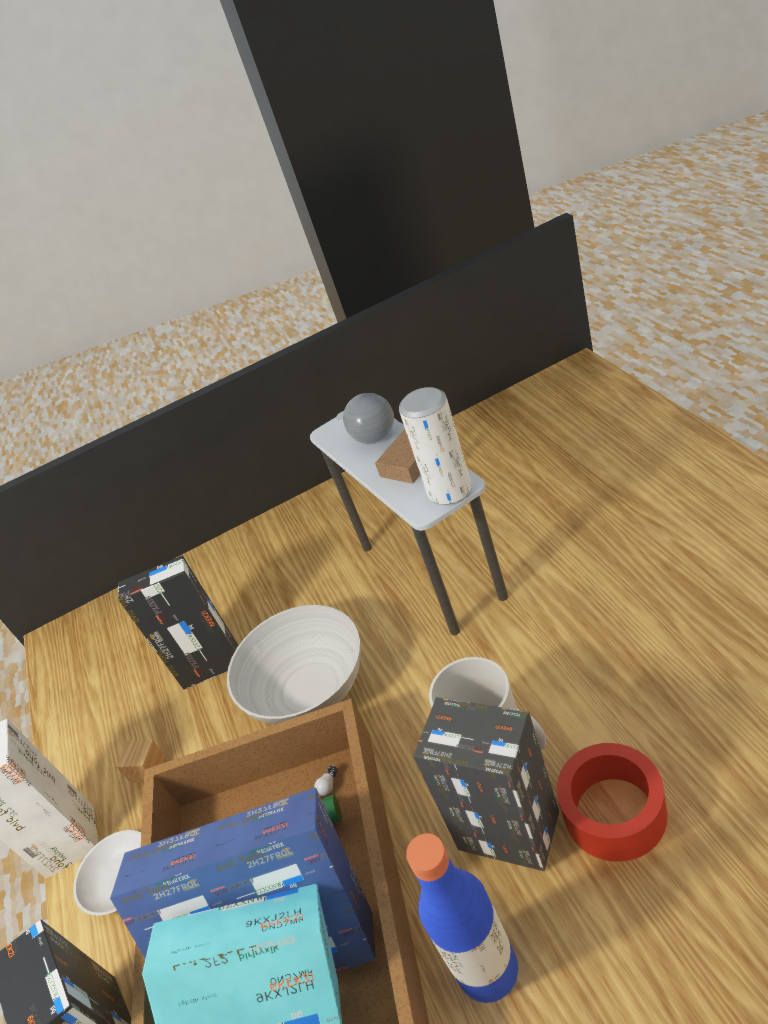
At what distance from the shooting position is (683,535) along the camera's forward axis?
3.661ft

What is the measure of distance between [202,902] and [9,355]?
143.14 inches

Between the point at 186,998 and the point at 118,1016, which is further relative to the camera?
the point at 118,1016

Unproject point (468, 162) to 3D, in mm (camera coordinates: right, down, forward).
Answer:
(169, -700, 1671)

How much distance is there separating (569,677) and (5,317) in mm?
3523

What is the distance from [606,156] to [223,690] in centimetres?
336.8

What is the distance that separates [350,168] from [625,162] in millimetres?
2574

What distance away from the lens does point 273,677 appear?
1.123 metres

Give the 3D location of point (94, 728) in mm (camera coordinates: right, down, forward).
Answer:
(-405, 303, 1165)

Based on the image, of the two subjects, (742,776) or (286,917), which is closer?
(286,917)

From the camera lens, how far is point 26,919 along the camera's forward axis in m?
1.733

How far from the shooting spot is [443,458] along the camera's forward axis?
0.919m

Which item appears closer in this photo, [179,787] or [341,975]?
[341,975]

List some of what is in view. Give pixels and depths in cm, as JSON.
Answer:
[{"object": "box", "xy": [245, 964], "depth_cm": 69.9}]

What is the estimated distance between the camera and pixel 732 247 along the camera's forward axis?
2.908m

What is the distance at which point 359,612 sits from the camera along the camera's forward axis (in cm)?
118.4

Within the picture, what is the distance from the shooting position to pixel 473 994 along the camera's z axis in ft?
2.488

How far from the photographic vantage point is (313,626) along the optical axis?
1.136 m
